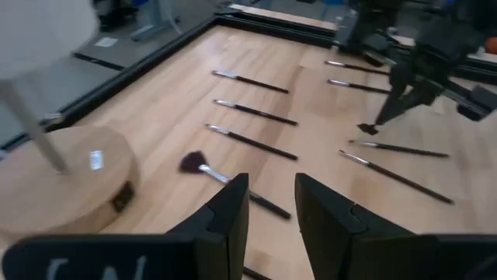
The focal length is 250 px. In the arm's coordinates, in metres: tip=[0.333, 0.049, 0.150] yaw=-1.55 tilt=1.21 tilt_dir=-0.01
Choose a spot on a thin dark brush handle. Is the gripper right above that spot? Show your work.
Thin dark brush handle: at (234, 135)
Spot straight below the gripper: below the image
Offset right in the image ≈ -0.023 m
Offset up in the image ≈ 0.205 m
Image right, in the arm's axes = (cos(yaw), sin(yaw)) = (cos(-1.55), sin(-1.55)) = (0.021, -1.000)
Image up, in the arm's axes = (-sin(yaw), cos(yaw)) = (1.000, 0.021)
Move = offset right × image right + offset up × image up = -0.023 × (0.021, -1.000) + 0.205 × (1.000, 0.021) = (0.205, 0.027) m
Target = tip + move = (0.333, 0.049) + (0.205, 0.027) = (0.538, 0.076) m
Length of the move = √(0.205² + 0.027²) = 0.207 m
Lined up (within 0.02 m)? 0.207 ≥ 0.02, so no
